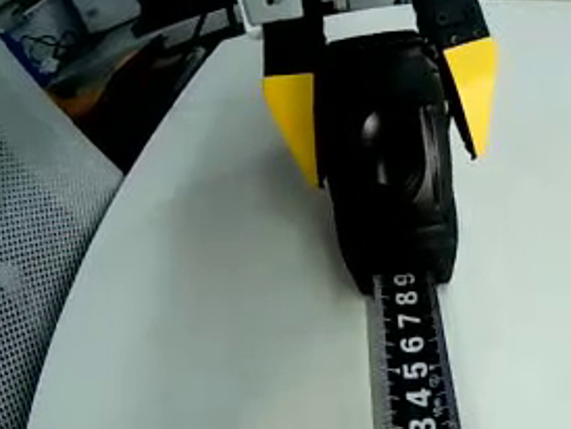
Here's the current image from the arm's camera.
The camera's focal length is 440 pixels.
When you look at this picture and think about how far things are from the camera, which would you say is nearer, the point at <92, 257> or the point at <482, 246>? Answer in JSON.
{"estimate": "point at <482, 246>"}
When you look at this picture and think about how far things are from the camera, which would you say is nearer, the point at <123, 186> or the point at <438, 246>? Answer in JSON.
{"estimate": "point at <438, 246>"}
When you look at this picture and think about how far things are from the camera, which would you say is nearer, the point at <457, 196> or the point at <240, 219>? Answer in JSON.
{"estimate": "point at <457, 196>"}
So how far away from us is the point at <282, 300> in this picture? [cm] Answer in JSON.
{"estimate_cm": 18.5}
